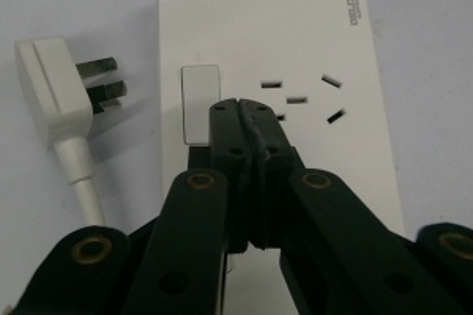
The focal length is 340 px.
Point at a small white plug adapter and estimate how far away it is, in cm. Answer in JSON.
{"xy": [51, 81], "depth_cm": 11.5}
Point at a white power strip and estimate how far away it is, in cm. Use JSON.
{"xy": [271, 46], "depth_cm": 13.3}
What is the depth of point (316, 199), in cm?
6.9
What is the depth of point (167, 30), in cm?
13.2
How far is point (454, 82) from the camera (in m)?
0.16
